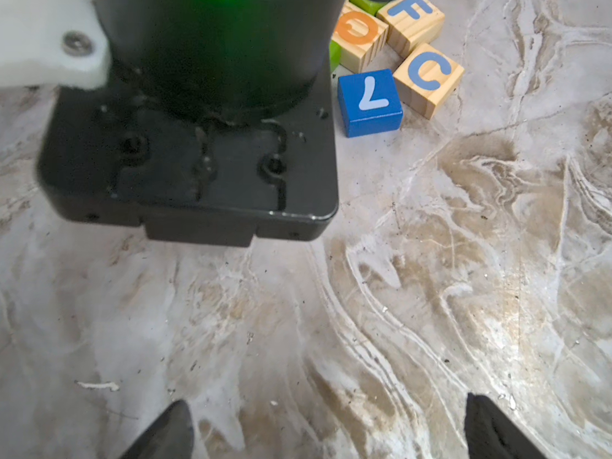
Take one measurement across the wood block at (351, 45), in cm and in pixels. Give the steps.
Real span: about 3.2 cm
Opposite edges: (341, 63), (369, 14)
Apparent span = sqrt((369 - 341)^2 + (63 - 14)^2) = 56 px
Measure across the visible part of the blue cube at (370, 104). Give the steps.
Real span: about 3.1 cm
Opposite edges: (365, 73), (375, 133)
Apparent span = sqrt((375 - 365)^2 + (133 - 73)^2) = 61 px
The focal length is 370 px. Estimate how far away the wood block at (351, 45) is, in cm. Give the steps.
Distance = focal length * real span / apparent span = 370 * 3.2 / 56 = 21.1 cm
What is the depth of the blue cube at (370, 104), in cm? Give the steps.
Distance = focal length * real span / apparent span = 370 * 3.1 / 61 = 18.8 cm
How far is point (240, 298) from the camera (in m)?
0.176
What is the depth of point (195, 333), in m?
0.170
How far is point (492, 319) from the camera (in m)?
0.174
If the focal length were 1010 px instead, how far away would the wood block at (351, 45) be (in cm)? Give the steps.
Distance = focal length * real span / apparent span = 1010 * 3.2 / 56 = 57.7 cm
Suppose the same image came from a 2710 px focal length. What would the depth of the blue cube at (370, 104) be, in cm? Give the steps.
Distance = focal length * real span / apparent span = 2710 * 3.1 / 61 = 137.7 cm
